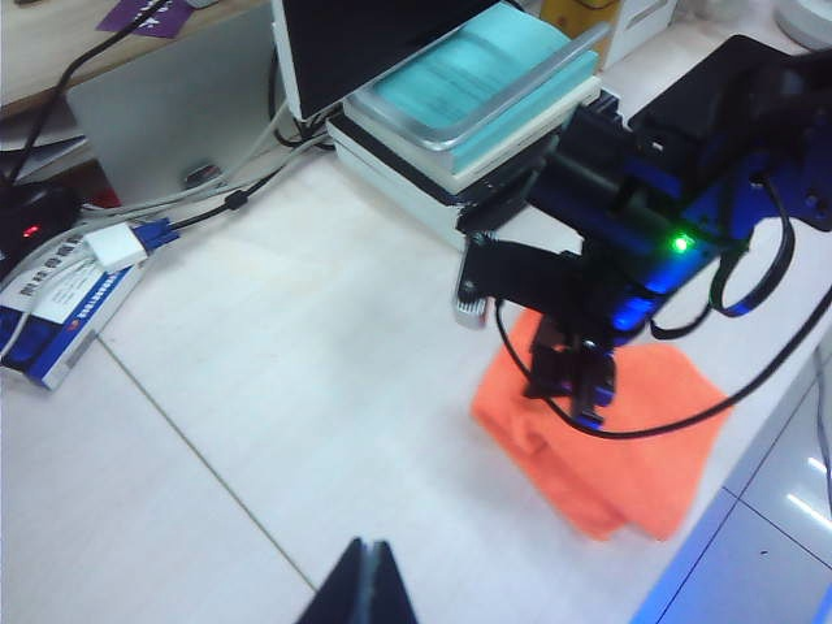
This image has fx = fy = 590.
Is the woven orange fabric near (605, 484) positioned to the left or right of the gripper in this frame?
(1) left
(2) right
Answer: 2
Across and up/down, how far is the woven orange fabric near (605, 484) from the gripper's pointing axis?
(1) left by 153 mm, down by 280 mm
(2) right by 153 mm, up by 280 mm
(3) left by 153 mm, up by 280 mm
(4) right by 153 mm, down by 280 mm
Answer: 4
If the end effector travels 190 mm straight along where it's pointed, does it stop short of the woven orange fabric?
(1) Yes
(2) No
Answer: 1
